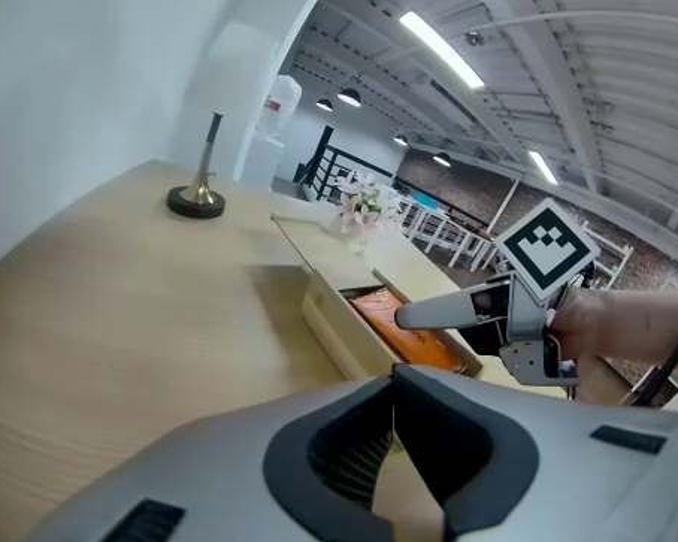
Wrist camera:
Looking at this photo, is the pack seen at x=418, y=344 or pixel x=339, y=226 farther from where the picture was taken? pixel x=339, y=226
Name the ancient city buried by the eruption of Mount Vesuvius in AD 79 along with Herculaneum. Pompeii
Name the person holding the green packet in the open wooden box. The packet in the box is orange rather than green, and nobody is identifiable in the photo.
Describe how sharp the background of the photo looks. The background looks rather soft, with little fine detail visible.
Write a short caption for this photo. A gripper camera's view of a wooden table with a lamp, flowers and an open box holding an orange packet.
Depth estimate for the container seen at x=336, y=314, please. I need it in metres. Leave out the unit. 0.266
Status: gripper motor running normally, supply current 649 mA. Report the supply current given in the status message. 649 mA
